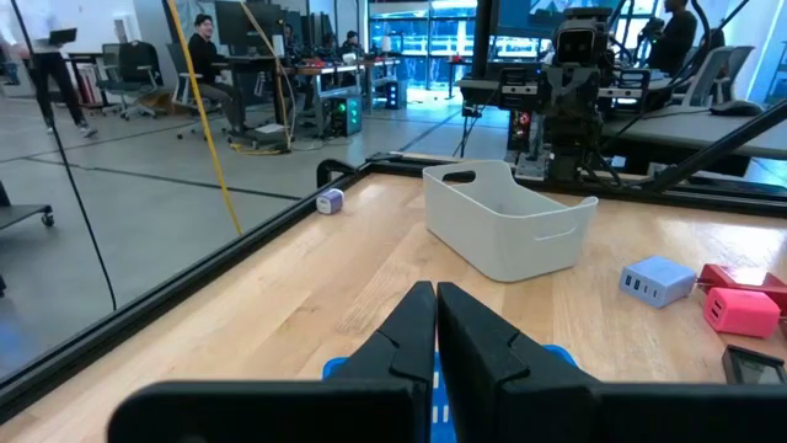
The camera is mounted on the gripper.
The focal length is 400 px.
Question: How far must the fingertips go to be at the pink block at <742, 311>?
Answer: approx. 38.0 cm

